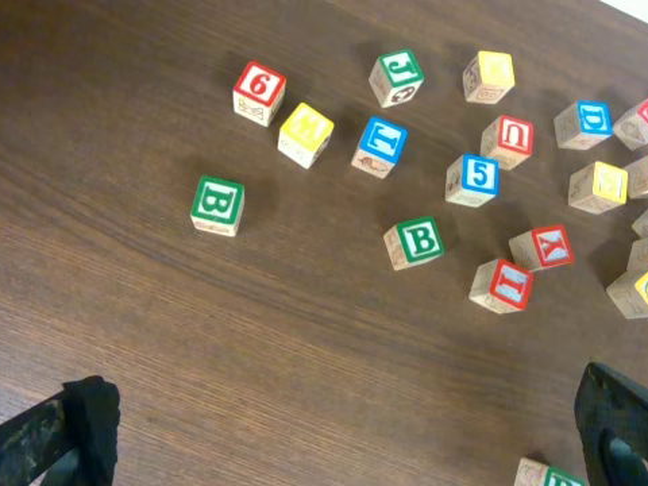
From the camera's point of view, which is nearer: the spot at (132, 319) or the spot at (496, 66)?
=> the spot at (132, 319)
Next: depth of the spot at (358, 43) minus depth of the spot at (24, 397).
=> 10.7 cm
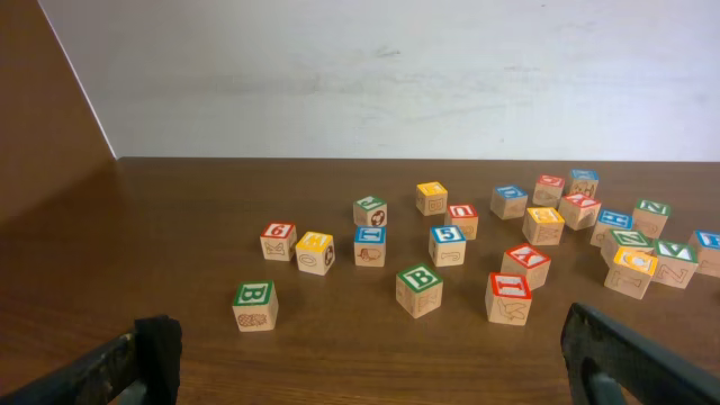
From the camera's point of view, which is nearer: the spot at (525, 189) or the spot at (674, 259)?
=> the spot at (674, 259)
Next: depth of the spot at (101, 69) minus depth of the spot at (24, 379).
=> 32.6 cm
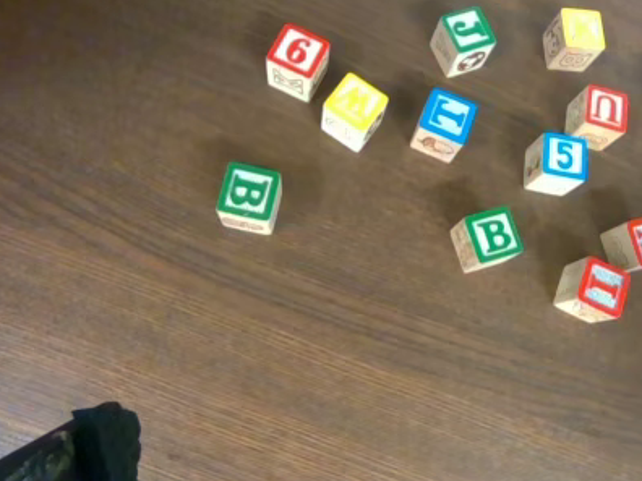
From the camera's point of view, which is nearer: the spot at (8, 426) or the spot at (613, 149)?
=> the spot at (8, 426)
